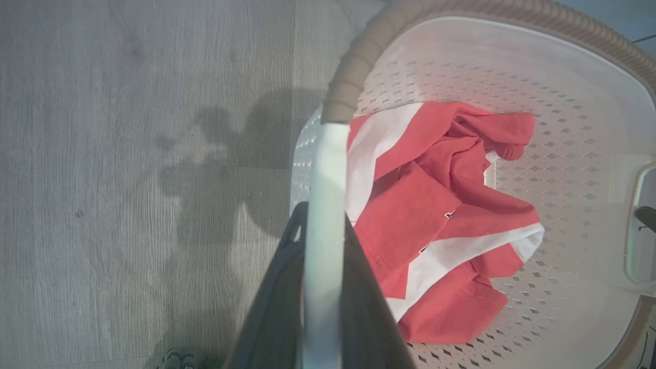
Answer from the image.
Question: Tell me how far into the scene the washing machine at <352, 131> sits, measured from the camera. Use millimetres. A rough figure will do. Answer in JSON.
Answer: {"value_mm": null}

Question: Report the point-to-point distance between the spot at pixel <554, 99> and the spot at pixel <412, 341>. Use millimetres. A rough figure will do. Answer in JSON.
Answer: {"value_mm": 217}

Question: Where in the image can you see the basket? Answer in JSON.
Answer: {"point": [564, 128]}

